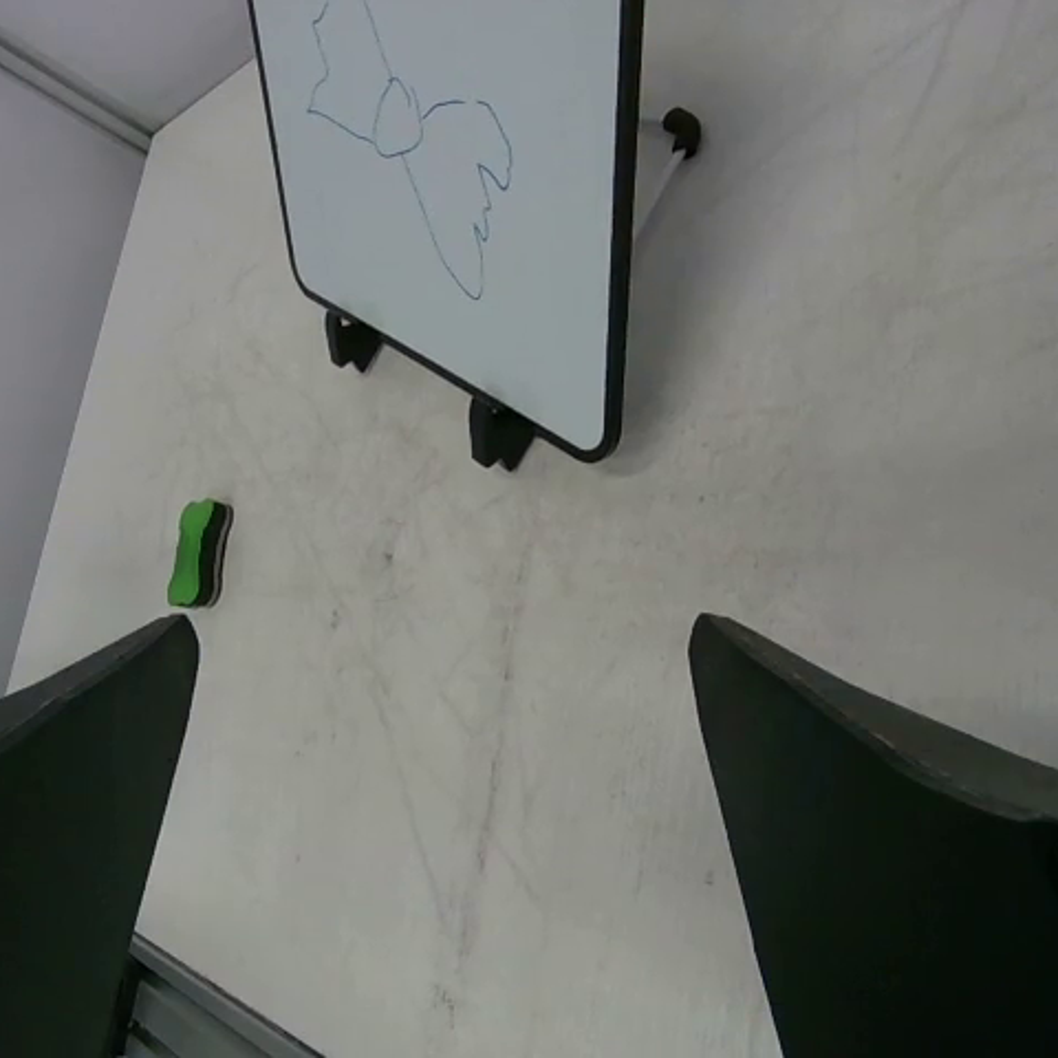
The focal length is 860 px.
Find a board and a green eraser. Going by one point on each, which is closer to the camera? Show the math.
Board: pixel (452, 137), depth ≈ 34.5 cm
Green eraser: pixel (208, 519), depth ≈ 56.4 cm
Depths: 34.5 < 56.4
Answer: board
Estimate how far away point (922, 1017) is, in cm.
7.8
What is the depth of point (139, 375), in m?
0.750
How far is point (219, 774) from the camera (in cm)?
51.0
